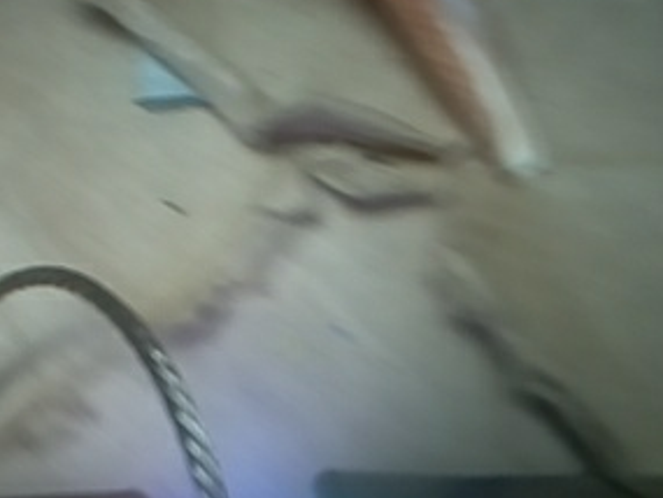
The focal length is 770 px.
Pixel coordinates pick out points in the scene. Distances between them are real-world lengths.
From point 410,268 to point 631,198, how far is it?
1.02 inches

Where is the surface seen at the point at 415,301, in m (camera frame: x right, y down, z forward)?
(0.009, 0.005, 0.083)

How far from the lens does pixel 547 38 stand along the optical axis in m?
0.09

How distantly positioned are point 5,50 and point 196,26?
0.072 ft

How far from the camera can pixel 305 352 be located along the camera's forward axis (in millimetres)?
80

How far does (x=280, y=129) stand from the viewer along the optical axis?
0.276 ft

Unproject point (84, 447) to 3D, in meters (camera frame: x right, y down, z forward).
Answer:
(-0.024, 0.020, 0.073)

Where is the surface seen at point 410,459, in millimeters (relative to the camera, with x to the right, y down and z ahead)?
(8, 21, 78)

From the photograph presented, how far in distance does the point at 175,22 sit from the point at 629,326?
2.32 inches

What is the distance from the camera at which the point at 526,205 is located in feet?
0.28

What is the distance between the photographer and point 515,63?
0.298 ft

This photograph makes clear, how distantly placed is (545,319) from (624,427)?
13mm

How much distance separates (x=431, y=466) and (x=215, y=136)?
0.04 metres

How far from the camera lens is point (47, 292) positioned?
77 millimetres

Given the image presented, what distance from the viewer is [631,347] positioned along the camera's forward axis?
3.32 inches

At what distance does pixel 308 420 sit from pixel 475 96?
1.51 inches

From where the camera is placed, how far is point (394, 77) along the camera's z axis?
0.09m

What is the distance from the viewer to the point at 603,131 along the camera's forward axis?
90mm
